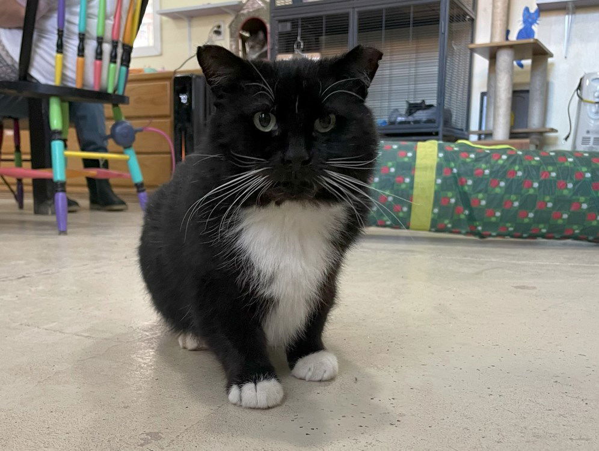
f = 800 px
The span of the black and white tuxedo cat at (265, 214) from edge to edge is 19.2cm.
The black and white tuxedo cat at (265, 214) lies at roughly 76.2cm from the camera.
